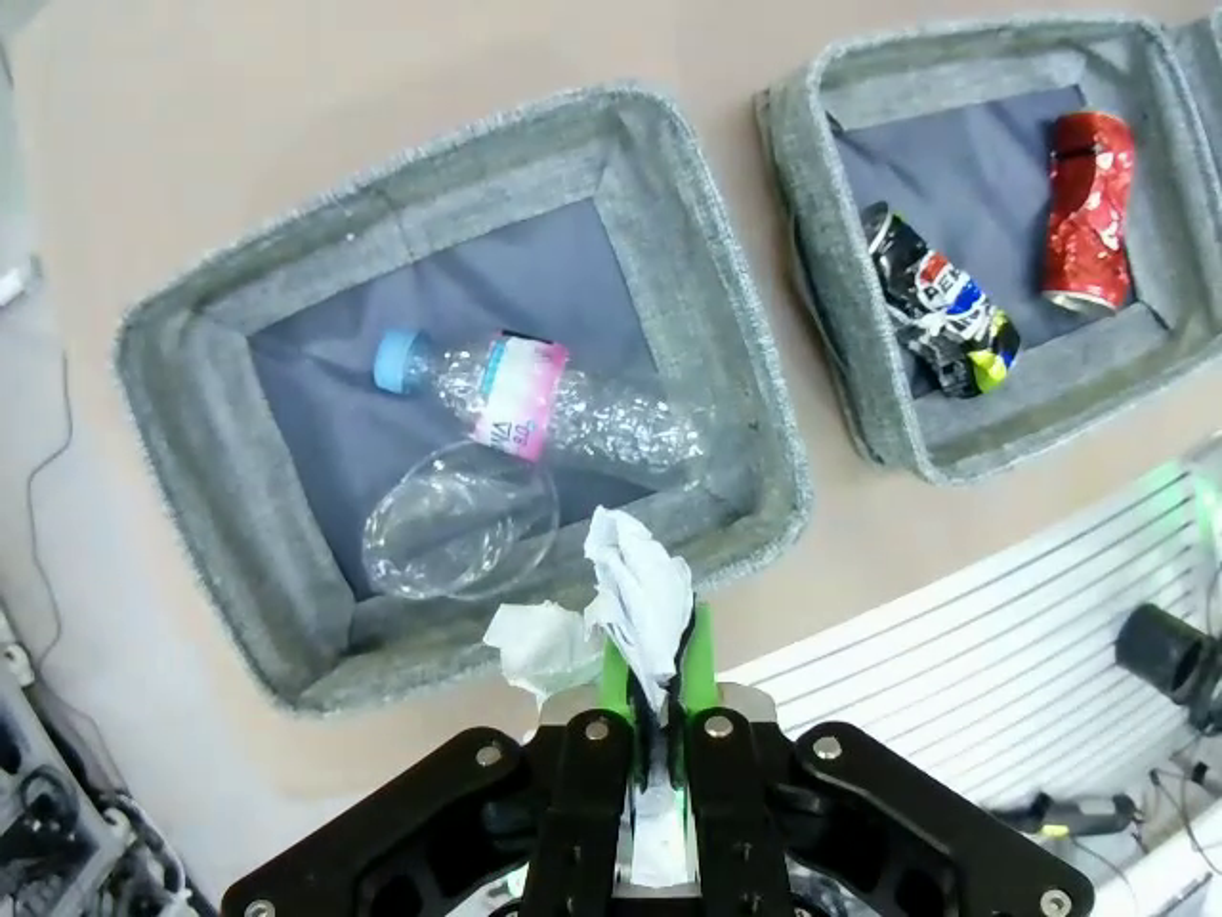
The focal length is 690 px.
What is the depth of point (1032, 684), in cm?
59.2
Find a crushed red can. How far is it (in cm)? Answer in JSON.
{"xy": [1093, 142], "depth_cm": 30.6}
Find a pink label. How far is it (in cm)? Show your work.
Position in the image: (524, 371)
Edge pixels: (503, 449), (531, 340)
Size in the image = √((531 − 503)² + (449 − 340)²) = 113 px
True size ≈ 5.3 cm
Depth = focal length × true size ÷ size in the image = 690 × 5.3 ÷ 113 = 32.4 cm
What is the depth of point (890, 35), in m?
0.256
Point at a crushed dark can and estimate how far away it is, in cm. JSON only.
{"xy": [944, 316], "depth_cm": 32.8}
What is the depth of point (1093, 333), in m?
0.372
